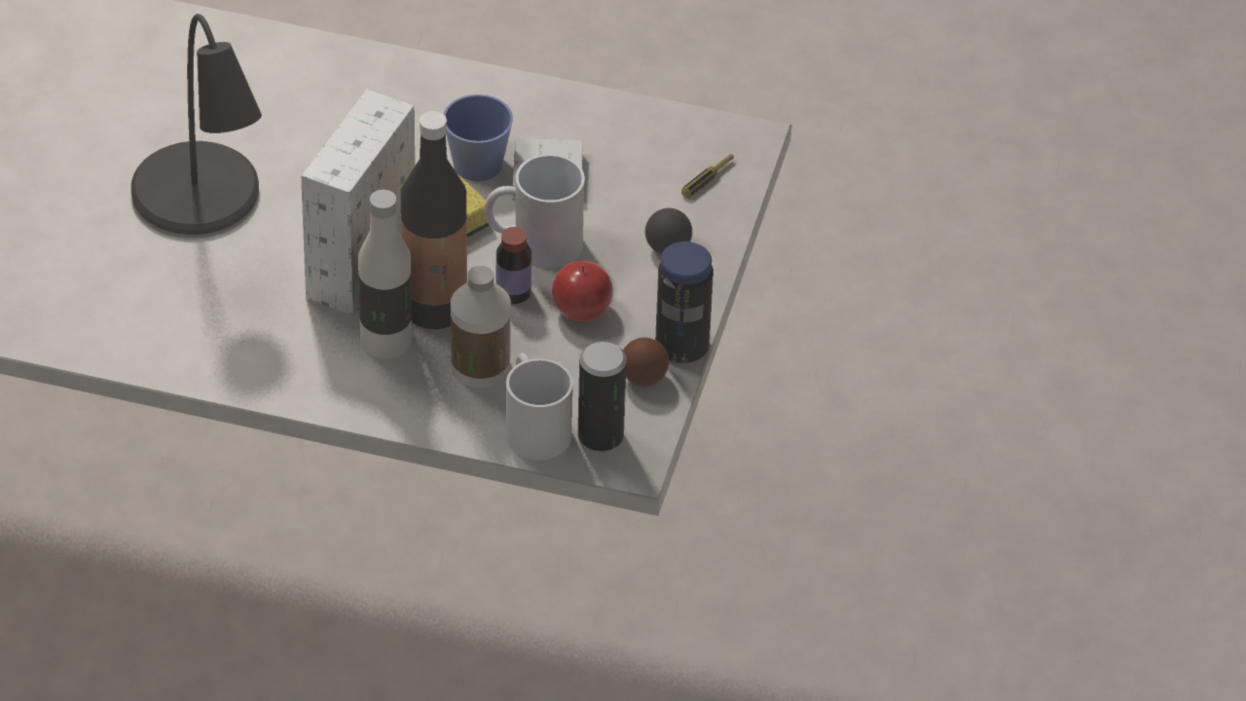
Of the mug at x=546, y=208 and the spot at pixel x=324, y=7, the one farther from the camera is the spot at pixel x=324, y=7.
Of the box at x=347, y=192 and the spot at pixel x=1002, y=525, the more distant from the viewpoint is the spot at pixel x=1002, y=525.
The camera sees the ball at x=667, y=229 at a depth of 529 centimetres.
